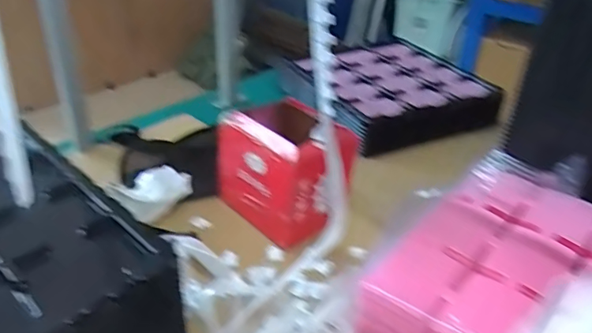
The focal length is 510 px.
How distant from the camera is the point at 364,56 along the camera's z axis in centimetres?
109.7

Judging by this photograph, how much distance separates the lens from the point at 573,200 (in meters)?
0.599

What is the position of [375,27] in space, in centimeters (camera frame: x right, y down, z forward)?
(34.4, -60.5, 221.6)

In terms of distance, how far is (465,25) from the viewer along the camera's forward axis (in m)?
1.959

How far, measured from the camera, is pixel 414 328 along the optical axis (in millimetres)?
461

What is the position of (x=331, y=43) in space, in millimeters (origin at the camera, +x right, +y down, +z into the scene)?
(31, -110, 456)

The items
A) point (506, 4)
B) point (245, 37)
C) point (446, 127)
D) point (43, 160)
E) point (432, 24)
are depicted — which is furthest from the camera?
point (245, 37)

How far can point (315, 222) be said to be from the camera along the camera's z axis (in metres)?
0.678

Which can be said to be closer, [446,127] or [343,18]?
[446,127]

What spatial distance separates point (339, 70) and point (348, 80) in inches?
2.22

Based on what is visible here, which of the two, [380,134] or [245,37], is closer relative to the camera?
[380,134]

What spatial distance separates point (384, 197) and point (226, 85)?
382 mm

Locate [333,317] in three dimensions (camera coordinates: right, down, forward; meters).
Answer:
(0.042, 0.170, 0.572)

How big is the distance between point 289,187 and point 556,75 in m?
0.359

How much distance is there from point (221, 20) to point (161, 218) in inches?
16.59

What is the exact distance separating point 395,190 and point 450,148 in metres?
0.123

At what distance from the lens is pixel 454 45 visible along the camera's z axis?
2.014 metres

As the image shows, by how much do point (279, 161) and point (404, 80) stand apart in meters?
0.455

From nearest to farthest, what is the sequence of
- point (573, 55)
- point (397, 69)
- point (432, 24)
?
point (573, 55), point (397, 69), point (432, 24)

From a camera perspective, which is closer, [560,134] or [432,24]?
[560,134]

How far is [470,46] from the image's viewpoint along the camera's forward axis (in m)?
1.903

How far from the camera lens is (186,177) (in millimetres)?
751

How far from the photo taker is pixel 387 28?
222.6 cm
